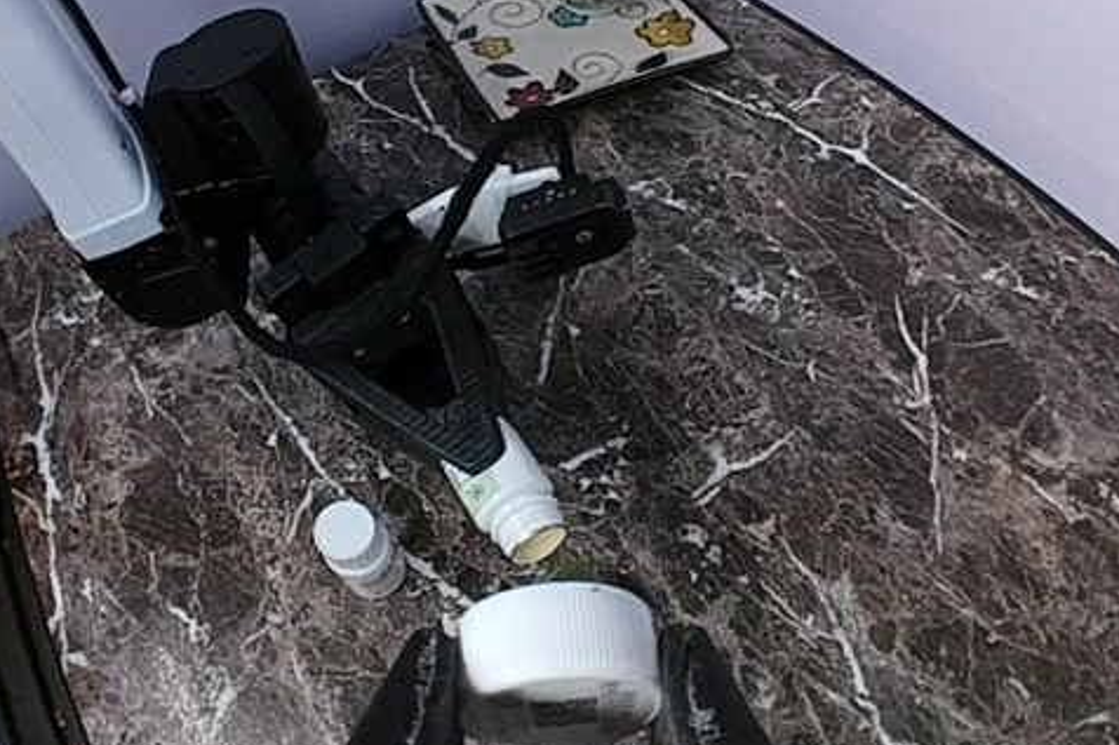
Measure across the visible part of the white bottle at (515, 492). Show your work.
True size: about 2.9 cm
Edge pixels: (475, 521), (544, 473)
Size in pixels = sqrt((544 - 475)^2 + (521 - 473)^2) = 84 px
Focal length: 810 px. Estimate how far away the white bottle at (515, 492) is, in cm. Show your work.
Distance = focal length * true size / size in pixels = 810 * 2.9 / 84 = 28.0 cm
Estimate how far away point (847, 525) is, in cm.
38.6
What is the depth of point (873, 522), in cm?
38.5
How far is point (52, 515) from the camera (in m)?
0.40
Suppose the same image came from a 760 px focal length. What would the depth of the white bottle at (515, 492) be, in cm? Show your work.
Distance = focal length * true size / size in pixels = 760 * 2.9 / 84 = 26.2 cm
